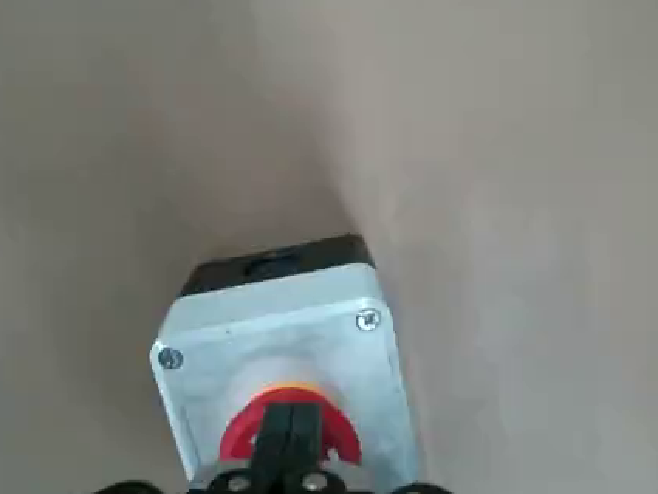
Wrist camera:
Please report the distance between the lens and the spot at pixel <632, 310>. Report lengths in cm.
24 cm
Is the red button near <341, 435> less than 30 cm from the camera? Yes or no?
Yes
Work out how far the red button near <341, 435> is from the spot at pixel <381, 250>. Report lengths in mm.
91 mm
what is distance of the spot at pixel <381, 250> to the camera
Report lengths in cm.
23 cm
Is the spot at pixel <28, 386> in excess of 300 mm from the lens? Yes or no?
No
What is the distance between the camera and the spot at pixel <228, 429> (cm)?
16 cm
